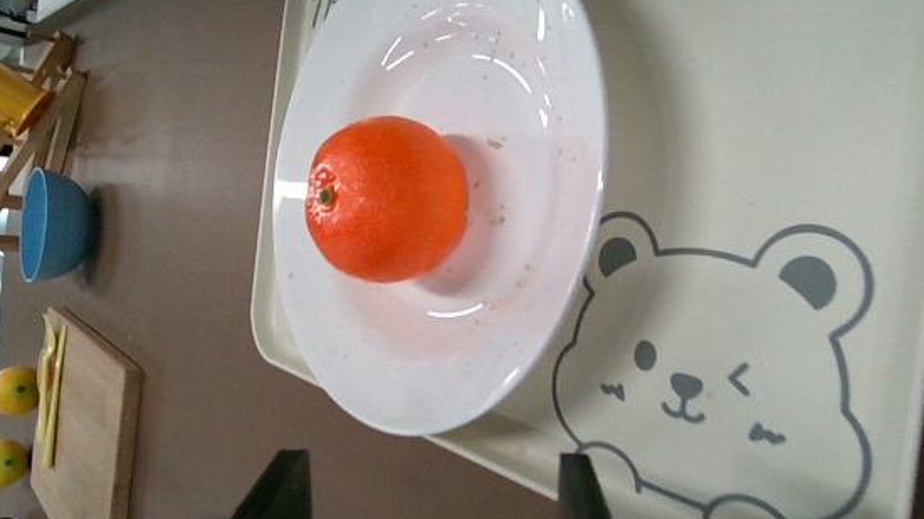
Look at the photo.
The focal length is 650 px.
> Gripper needs to face the plate at (518, 29). What's the shift across and up/down?
Right: 28 millimetres, up: 138 millimetres.
> How far in front of the tool tip does the plate at (518, 29) sit along the gripper's pointing direction, ignoring sideways offset?
127 millimetres.
